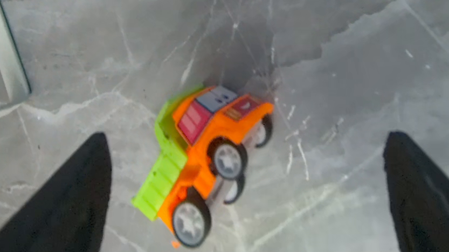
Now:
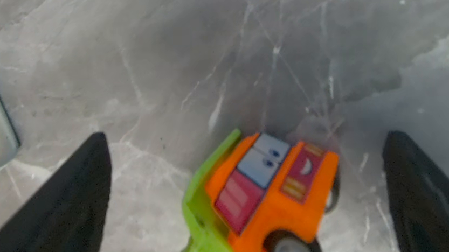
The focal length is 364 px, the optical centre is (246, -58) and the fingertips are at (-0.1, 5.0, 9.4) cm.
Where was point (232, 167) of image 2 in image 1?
[192, 99]
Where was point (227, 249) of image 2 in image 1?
[183, 155]
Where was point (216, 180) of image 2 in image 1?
[180, 109]
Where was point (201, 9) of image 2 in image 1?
out of view
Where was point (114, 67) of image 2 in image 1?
[112, 33]
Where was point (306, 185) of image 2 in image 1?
[243, 114]
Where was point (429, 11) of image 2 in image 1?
[344, 3]
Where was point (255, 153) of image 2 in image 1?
[211, 94]
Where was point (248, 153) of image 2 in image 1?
[206, 93]
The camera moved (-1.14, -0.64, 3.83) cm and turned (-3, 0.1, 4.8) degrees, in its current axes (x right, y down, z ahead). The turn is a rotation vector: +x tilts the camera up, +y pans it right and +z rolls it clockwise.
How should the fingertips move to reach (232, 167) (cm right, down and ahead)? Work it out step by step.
Match in image 1: (192, 99)
Lens distortion: small
Without the rotation = (192, 99) rotated by (3, -0.1, -4.8) degrees = (205, 81)
Parallax in y = 81 - 167 = -86 px
Pixels from centre = 81 - (-58) = 139 px
Depth = (focal length * move down - pixels from centre * move ahead) / parallax = (364 * (-0.64) - 139 * 3.83) / (-86) = (-232.96 - 532.37) / (-86) = -765.33 / (-86) = 8.9 cm
Right of the camera ≈ -0.3 cm
Down from the camera ≈ 5.2 cm
From the fingertips = (right, down, depth) - fingertips = (-0.3, 5.2, 8.9) - (-0.1, 5.0, 9.4) = (-0.2, 0.2, -0.5) cm
Between the fingers? yes
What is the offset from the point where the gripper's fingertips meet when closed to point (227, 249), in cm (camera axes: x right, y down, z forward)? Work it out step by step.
Match in image 1: (183, 155)
Lens distortion: small
Without the rotation = (183, 155) rotated by (3, -0.1, -4.8) degrees = (201, 135)
Parallax in y = 135 - 249 = -114 px
Pixels from centre = 135 - (-58) = 193 px
Depth = (focal length * move down - pixels from centre * move ahead) / parallax = (364 * (-0.64) - 193 * 3.83) / (-114) = (-232.96 - 739.19) / (-114) = -972.15 / (-114) = 8.5 cm
Right of the camera ≈ -0.4 cm
Down from the camera ≈ 6.8 cm
From the fingertips = (right, down, depth) - fingertips = (-0.4, 6.8, 8.5) - (-0.1, 5.0, 9.4) = (-0.3, 1.8, -0.9) cm
Between the fingers? maybe
